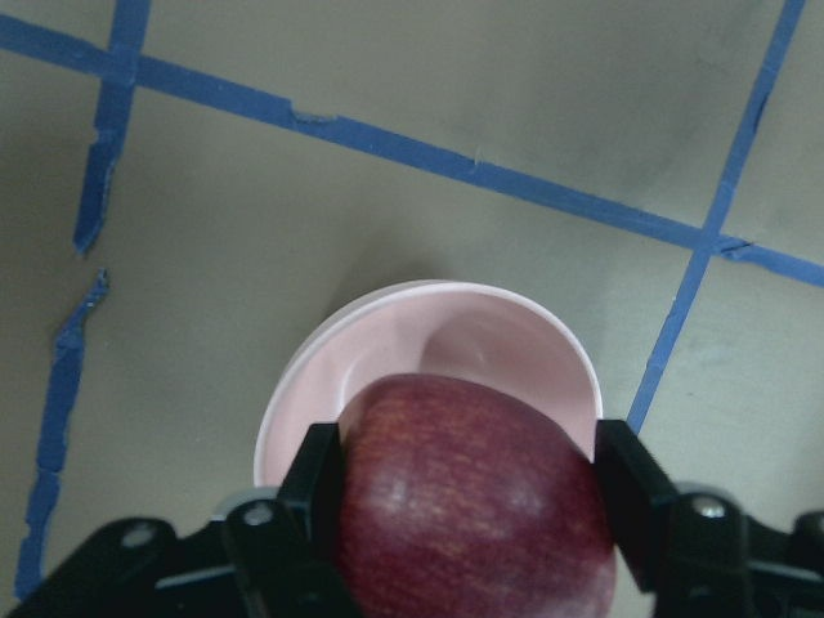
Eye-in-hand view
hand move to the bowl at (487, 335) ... Right 10 mm, up 16 mm and forward 63 mm
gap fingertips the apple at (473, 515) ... 40 mm
